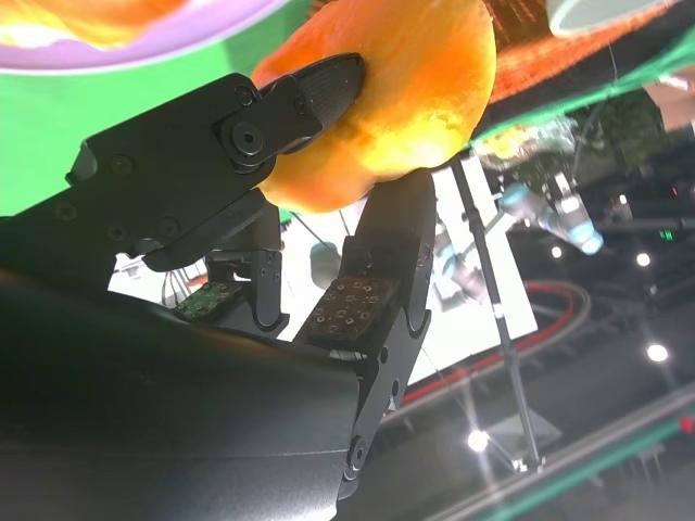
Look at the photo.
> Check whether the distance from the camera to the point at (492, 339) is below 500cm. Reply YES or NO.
YES
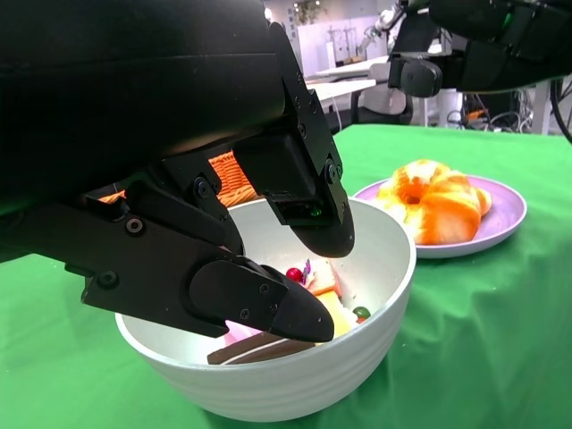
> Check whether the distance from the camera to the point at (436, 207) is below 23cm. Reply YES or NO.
NO
